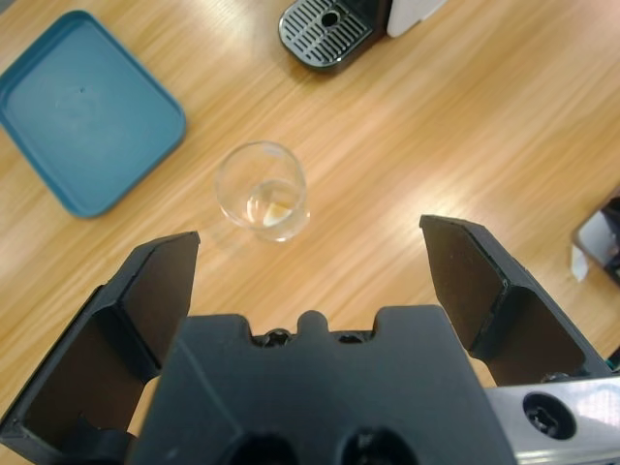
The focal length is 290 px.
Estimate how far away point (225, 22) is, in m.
0.33
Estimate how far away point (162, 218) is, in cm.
31.1
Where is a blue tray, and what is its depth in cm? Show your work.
Location: (82, 110)
Endpoints: (33, 165), (137, 62)
Size in pixels = √((137 − 33)² + (165 − 62)²) = 146 px
True size ≈ 16.9 cm
Distance from the camera = focal length × true size / size in pixels = 290 × 16.9 / 146 = 33.6 cm
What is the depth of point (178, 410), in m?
0.04
